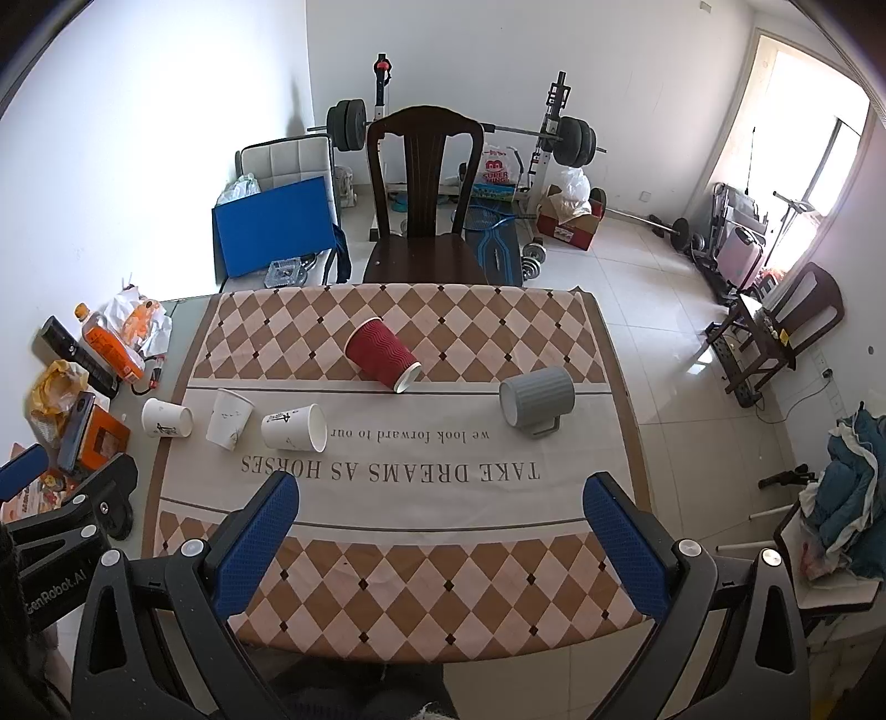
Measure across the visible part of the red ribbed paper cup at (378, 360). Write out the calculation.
True size ≈ 8.3 cm
Edges: (364, 375), (399, 340)
Apparent size = √((399 − 364)² + (375 − 340)²) = 49 px
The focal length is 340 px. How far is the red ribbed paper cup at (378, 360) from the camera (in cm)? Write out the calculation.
Distance = focal length × true size ÷ apparent size = 340 × 8.3 ÷ 49 = 57.6 cm
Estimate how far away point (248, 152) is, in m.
0.997
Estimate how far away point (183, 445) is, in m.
0.489
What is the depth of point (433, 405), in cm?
56.8
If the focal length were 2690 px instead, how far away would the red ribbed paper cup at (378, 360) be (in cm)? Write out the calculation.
Distance = focal length × true size ÷ apparent size = 2690 × 8.3 ÷ 49 = 455.7 cm
